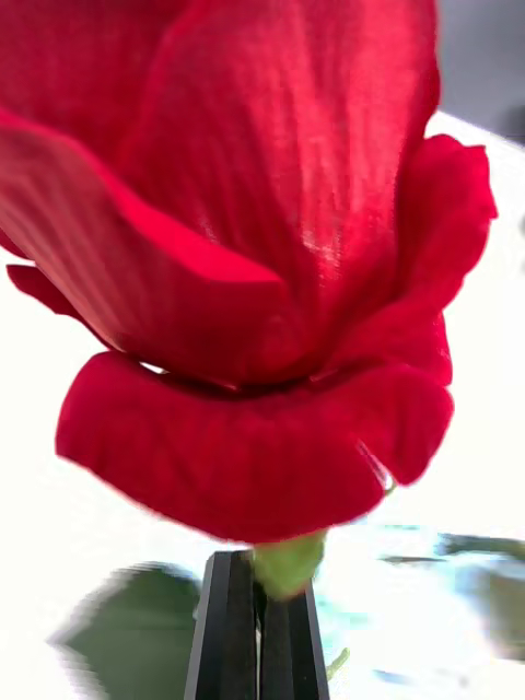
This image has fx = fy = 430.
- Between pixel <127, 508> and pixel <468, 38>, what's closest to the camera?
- Pixel <127, 508>
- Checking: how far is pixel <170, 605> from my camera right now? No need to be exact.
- 10 inches
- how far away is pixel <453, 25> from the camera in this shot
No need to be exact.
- 65 inches
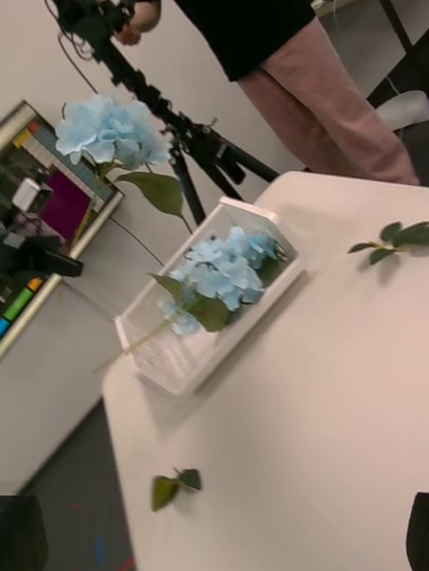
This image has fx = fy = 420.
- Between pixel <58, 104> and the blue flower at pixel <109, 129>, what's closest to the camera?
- The blue flower at pixel <109, 129>
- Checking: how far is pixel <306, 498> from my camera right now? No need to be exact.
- 19 inches
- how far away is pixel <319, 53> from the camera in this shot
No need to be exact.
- 49 inches
